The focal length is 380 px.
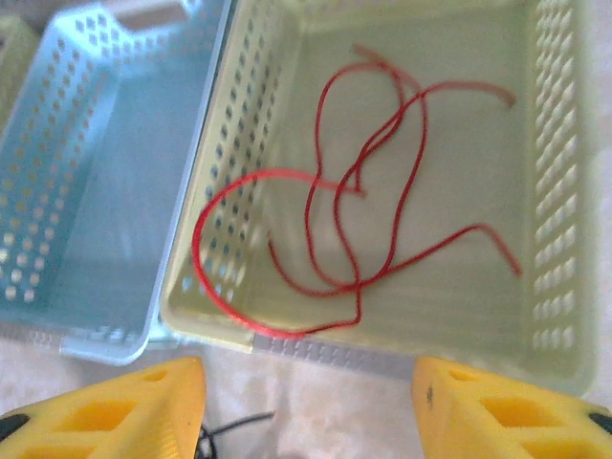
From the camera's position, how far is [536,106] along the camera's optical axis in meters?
0.240

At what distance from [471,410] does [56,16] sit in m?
0.456

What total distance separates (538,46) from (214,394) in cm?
33.0

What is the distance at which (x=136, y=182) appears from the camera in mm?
365

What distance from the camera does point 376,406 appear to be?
23.8cm

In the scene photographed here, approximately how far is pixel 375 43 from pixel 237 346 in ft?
0.887

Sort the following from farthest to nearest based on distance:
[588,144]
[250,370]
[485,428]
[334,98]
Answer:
[334,98], [250,370], [588,144], [485,428]

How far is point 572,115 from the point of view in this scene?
0.182 meters

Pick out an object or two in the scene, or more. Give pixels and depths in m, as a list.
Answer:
- pale yellow perforated plastic basket [564,192]: 0.180 m

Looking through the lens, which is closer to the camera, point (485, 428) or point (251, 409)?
point (485, 428)

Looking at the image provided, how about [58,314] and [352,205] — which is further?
[58,314]

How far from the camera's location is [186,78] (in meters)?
0.384

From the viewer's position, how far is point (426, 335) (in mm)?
237

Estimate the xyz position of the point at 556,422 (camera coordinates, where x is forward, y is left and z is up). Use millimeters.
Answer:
(63, -42, -32)

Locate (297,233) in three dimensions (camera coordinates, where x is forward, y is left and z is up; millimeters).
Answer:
(289, 6, 0)

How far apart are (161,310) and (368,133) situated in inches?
7.74

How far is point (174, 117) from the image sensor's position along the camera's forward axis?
37.4 centimetres

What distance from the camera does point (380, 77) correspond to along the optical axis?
12.05 inches
